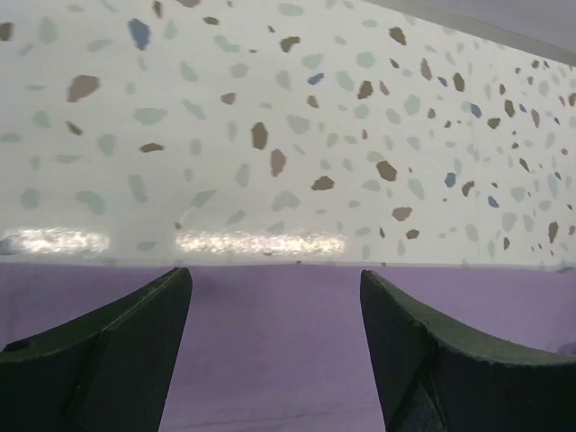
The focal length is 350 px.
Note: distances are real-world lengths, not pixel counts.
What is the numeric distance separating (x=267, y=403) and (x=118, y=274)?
133 millimetres

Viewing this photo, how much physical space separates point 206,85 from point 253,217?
0.322 feet

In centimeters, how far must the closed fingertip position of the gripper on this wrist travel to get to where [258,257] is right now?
10.1

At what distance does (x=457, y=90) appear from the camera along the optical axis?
1.103 ft

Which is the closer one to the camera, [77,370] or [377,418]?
[77,370]

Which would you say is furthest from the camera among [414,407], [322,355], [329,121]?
[329,121]

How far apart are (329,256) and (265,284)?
55 millimetres

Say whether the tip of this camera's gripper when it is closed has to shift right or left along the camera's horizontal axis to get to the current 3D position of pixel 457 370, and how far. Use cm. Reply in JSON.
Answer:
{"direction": "right", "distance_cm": 3.8}

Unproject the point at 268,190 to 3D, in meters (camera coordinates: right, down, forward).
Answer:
(-0.018, -0.021, 0.256)

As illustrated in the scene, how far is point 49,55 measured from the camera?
0.693 feet

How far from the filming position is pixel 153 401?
0.353 feet

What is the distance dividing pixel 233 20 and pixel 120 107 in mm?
107

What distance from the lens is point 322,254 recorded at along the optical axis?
267 mm

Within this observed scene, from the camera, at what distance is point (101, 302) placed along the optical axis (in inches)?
8.23

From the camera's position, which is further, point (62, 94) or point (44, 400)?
point (62, 94)

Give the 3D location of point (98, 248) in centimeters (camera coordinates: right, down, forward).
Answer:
(-11.9, 1.8, 21.2)

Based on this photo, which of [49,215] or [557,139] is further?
[557,139]

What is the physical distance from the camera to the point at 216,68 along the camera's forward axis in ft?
0.82

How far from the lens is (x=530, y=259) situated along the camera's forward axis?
1.157 feet

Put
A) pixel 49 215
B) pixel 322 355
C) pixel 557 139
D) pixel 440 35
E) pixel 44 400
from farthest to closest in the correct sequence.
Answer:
pixel 557 139
pixel 440 35
pixel 322 355
pixel 49 215
pixel 44 400

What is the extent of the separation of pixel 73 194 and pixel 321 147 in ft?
0.57

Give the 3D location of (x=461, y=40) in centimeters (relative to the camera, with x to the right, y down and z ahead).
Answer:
(16.6, -17.7, 34.5)

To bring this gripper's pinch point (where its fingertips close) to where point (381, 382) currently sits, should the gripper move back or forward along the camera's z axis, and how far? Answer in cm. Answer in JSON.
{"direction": "back", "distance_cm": 3.2}

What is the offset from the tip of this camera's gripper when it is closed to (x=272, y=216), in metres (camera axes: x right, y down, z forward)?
(-0.007, -0.026, 0.107)

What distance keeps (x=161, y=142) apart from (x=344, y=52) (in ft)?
0.55

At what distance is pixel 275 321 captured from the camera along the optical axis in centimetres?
24.8

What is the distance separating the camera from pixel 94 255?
211mm
